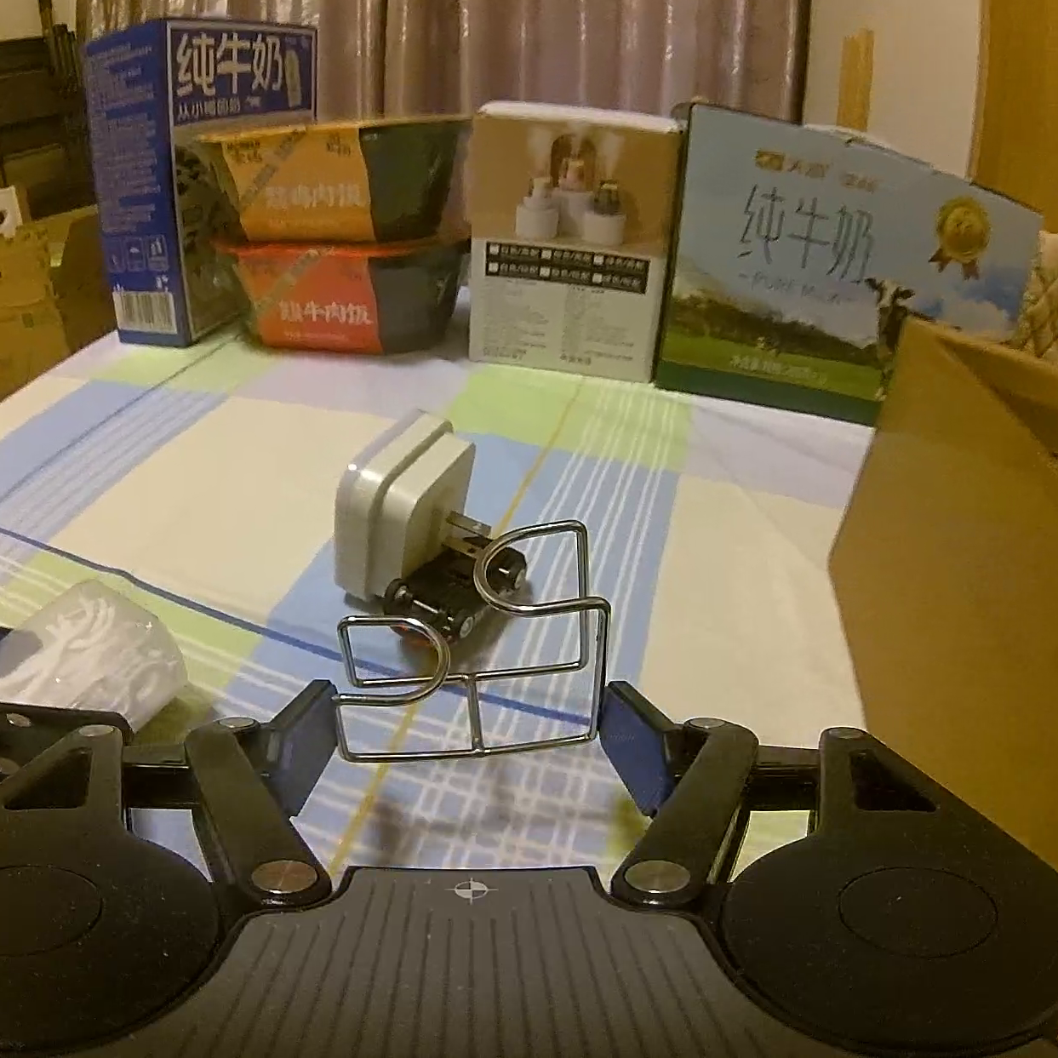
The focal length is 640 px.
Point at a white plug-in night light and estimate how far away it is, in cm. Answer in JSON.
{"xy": [400, 519], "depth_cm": 22.0}
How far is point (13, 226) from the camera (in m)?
1.08
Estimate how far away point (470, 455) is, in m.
0.25
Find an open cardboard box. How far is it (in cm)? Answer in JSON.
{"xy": [1001, 496], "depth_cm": 13.1}
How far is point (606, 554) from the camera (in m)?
0.28
